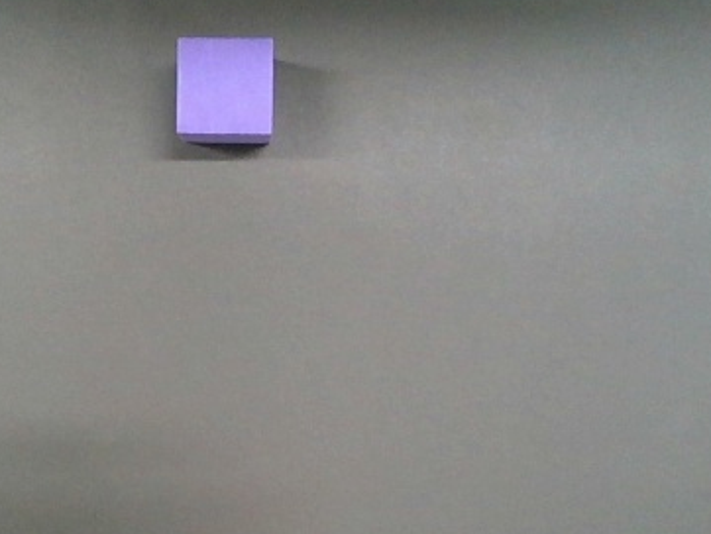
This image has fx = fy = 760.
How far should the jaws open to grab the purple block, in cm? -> 6.0 cm
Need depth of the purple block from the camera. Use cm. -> 47.8 cm
